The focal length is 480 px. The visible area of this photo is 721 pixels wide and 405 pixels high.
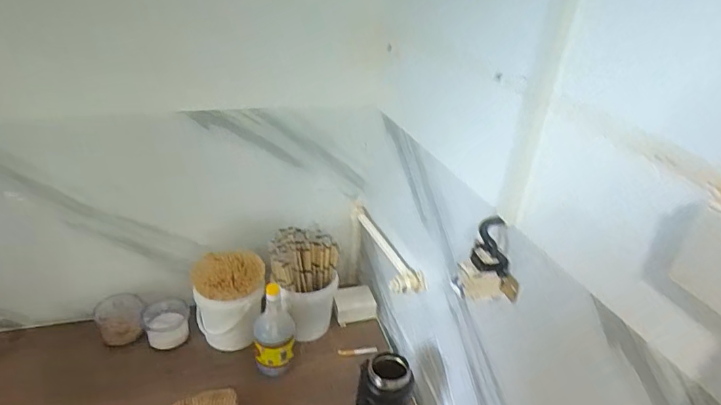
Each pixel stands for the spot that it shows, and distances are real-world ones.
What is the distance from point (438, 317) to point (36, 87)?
0.998m

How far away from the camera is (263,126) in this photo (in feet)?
3.556

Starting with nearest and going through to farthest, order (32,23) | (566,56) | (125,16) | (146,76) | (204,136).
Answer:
1. (566,56)
2. (125,16)
3. (32,23)
4. (146,76)
5. (204,136)

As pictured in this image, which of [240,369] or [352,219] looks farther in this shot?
[352,219]

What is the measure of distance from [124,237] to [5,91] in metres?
0.395

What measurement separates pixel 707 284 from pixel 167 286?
112.6cm

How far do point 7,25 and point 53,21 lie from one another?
0.098 m

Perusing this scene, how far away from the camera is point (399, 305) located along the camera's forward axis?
4.007 feet

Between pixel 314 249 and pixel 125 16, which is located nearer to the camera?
pixel 125 16

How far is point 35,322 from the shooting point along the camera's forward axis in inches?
45.25

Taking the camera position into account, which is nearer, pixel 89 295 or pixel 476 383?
pixel 476 383

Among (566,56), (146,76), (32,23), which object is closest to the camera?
(566,56)

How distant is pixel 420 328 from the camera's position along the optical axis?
1215 millimetres

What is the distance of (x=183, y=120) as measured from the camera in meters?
1.024

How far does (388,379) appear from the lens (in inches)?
34.97

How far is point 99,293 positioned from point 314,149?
2.046ft

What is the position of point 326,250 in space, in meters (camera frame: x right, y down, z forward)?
(-0.081, 0.113, 1.131)

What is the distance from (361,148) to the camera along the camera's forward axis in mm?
1274

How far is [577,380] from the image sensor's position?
2.735ft

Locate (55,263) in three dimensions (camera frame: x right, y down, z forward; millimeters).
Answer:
(-699, 139, 1100)

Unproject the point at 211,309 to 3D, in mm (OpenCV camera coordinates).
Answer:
(-328, 235, 1054)

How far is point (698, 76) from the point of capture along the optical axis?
0.589 m

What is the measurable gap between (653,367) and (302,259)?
2.496 feet
